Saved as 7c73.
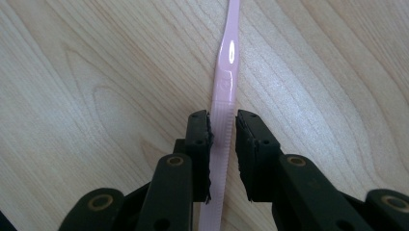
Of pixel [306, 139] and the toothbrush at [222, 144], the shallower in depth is the toothbrush at [222, 144].
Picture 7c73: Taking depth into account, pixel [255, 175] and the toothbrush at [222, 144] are 2.9 cm apart.
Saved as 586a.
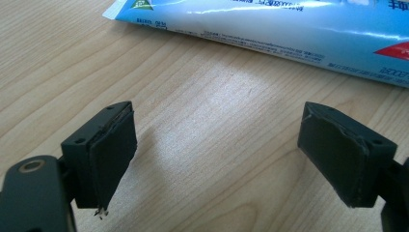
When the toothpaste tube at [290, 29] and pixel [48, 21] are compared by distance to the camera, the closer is the toothpaste tube at [290, 29].
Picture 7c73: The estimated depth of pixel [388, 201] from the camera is 5.4 cm.
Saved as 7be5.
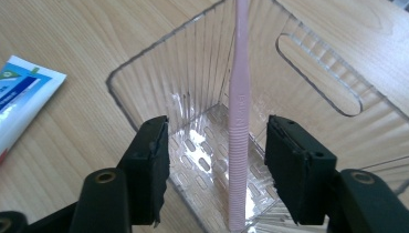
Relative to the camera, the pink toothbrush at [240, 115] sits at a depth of 13.8 cm.
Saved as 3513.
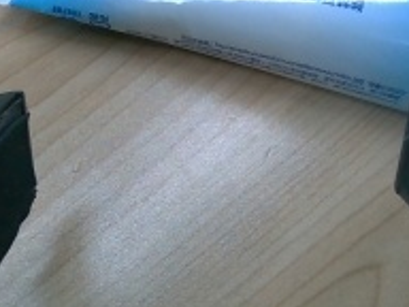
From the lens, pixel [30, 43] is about 14.8 cm away.
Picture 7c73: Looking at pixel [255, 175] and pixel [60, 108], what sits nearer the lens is pixel [255, 175].
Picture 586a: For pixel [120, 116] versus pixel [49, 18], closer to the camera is pixel [120, 116].
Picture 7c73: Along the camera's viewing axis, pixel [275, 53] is 11.9 cm out.
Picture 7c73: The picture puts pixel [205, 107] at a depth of 11.9 cm.
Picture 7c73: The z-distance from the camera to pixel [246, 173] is 8.3 cm.
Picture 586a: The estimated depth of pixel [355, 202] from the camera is 6.8 cm.
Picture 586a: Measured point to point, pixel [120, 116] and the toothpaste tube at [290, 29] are 9.0 cm apart.
